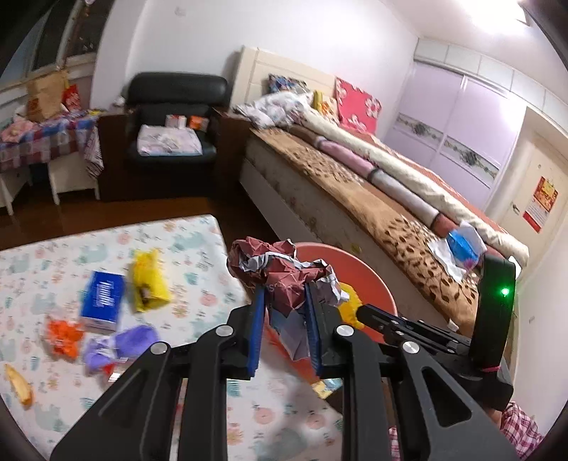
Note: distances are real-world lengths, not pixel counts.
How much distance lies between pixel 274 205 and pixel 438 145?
2469 millimetres

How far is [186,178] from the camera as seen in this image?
117.0cm

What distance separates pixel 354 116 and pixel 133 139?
2.111 meters

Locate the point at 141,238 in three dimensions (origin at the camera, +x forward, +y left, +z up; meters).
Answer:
(0.308, 0.240, -0.007)

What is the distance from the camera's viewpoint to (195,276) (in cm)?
29.8

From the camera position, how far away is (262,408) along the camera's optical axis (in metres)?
0.179

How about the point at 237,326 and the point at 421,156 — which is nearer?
the point at 237,326

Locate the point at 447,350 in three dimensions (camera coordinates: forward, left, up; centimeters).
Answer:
(11.8, -12.9, -9.2)

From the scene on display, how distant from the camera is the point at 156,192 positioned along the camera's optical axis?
3.680 feet

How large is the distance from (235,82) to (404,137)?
92.38 inches

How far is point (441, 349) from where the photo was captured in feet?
0.386

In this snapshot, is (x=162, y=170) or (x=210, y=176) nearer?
(x=162, y=170)

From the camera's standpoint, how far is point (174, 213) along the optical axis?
1.124 meters

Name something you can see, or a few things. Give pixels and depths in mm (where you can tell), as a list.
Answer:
- yellow wrapper (149, 280): 238 mm
- blue box (101, 301)
- black armchair (176, 106): 1224 mm
- purple wrapper (121, 345): 160 mm
- orange scrap (64, 337)

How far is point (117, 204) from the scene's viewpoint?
1018 millimetres

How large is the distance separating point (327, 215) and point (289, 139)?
23.37 inches

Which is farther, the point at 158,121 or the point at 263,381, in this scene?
the point at 158,121

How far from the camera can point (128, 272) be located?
25.7 centimetres
